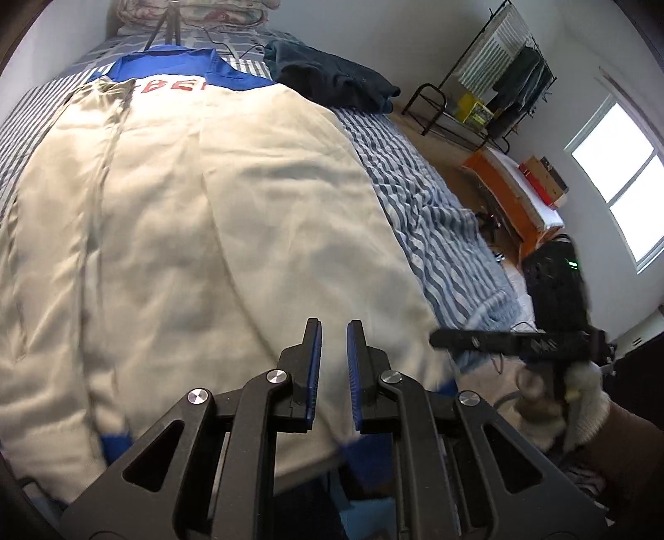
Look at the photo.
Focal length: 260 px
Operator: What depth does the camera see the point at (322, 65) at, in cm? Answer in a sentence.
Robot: From the viewpoint of this photo, the point at (322, 65) is 42.2 centimeters away.
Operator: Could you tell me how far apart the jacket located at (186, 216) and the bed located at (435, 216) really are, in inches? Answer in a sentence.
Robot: The distance from the jacket located at (186, 216) to the bed located at (435, 216) is 12.9 inches.
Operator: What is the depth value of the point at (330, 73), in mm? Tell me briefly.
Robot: The point at (330, 73) sits 417 millimeters from the camera.
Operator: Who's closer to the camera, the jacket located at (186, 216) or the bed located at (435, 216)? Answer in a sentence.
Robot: Between the bed located at (435, 216) and the jacket located at (186, 216), the nearer to the camera turns out to be the jacket.
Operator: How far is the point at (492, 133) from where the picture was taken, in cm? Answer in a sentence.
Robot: Seen from the camera, the point at (492, 133) lies at a depth of 193.2 centimeters.
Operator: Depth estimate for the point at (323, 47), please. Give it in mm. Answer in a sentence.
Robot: The range from the camera to the point at (323, 47) is 1305 millimeters.
